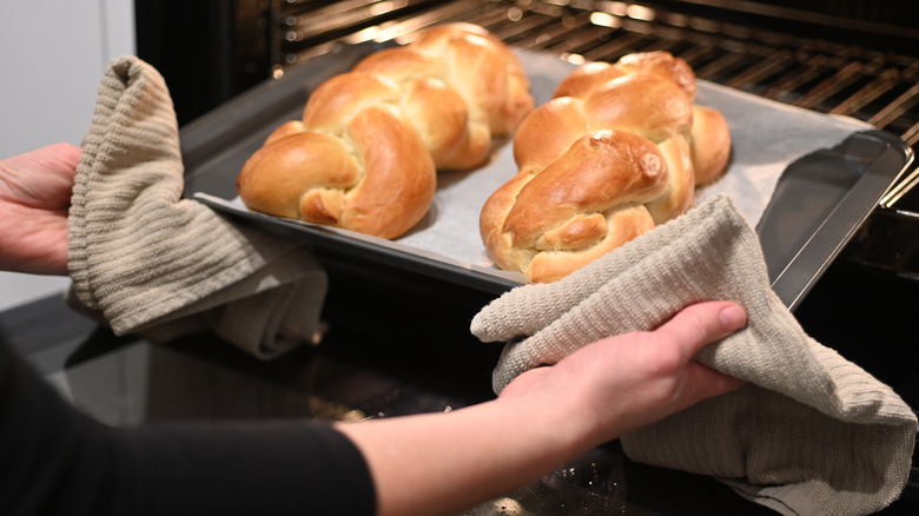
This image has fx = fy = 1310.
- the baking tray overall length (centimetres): 46.0
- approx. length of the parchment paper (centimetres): 44.8
